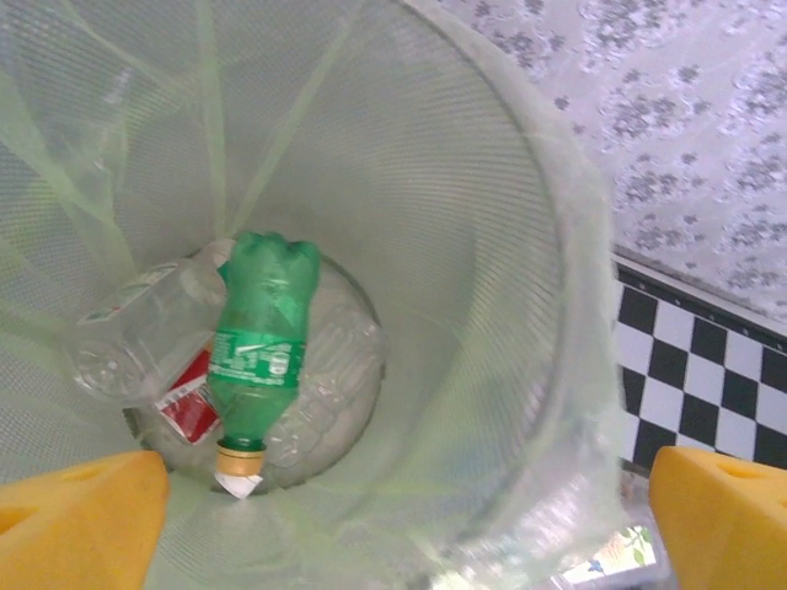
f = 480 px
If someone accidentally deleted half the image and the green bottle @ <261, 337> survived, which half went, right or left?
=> Right.
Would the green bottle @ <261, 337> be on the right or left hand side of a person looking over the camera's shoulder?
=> Left.
